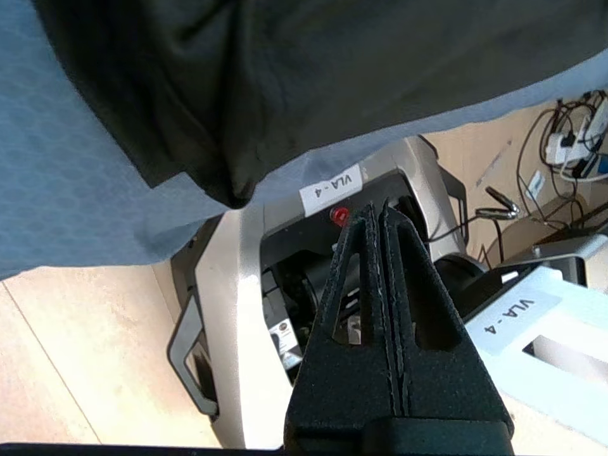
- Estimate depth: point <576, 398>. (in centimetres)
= 27.7
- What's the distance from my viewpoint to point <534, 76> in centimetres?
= 22.2
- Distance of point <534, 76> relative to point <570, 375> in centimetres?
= 22.4
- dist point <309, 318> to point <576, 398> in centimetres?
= 48.0
